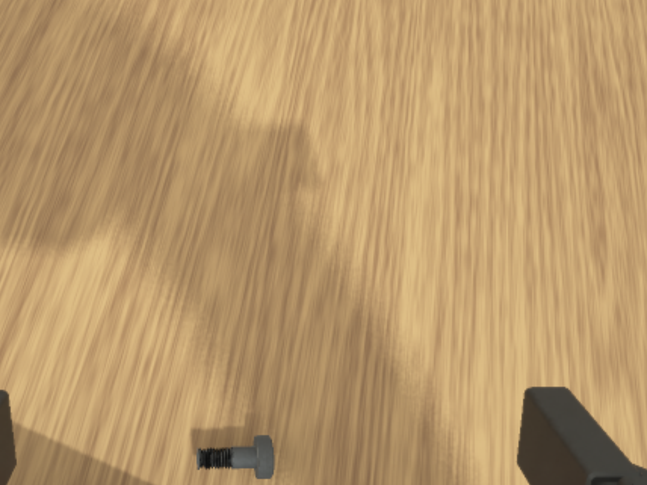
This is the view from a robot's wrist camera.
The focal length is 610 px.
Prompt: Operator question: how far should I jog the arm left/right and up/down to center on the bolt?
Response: left by 5 mm, then down by 81 mm

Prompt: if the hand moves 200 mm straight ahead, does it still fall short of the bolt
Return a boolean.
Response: false

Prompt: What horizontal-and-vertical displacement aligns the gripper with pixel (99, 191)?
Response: left by 73 mm, then up by 2 mm

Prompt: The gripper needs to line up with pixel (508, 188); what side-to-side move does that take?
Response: right by 133 mm

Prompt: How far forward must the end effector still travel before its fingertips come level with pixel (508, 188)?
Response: 193 mm

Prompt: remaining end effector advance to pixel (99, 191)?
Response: 165 mm

